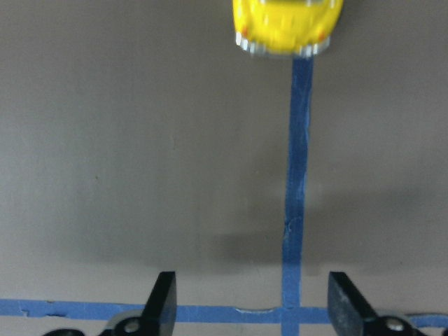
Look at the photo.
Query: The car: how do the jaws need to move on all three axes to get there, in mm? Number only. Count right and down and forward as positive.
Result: (18, -120, -6)
